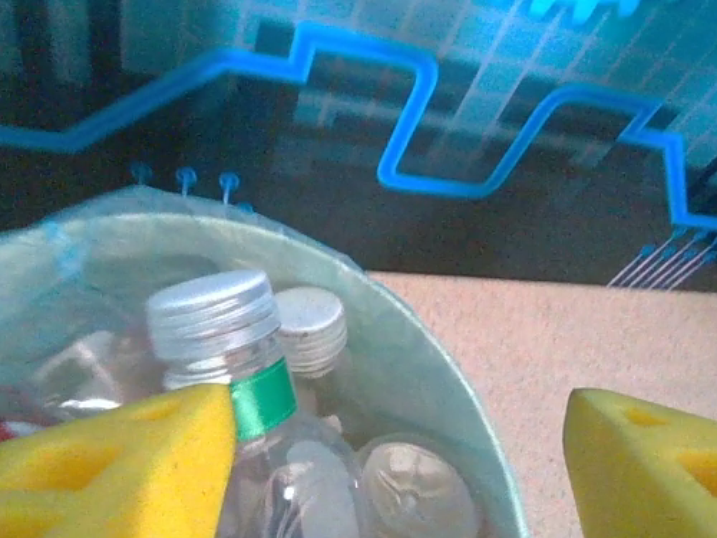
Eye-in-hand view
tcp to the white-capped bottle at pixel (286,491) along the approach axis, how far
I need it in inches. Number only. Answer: 1.9
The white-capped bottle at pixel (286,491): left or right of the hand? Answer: left
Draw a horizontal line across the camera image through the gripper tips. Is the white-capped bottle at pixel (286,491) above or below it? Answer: below
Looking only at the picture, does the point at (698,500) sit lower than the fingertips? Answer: yes
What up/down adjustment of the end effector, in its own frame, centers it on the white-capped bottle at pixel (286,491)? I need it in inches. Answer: down 3.4
